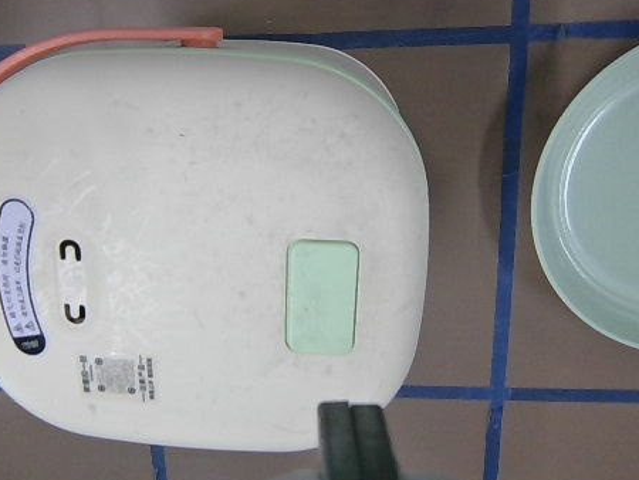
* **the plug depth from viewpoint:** No plug in this image.
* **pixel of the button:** [323, 294]
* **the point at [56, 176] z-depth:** 233 millimeters.
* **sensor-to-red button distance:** No red button in this image.
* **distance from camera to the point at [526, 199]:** 415 millimeters.
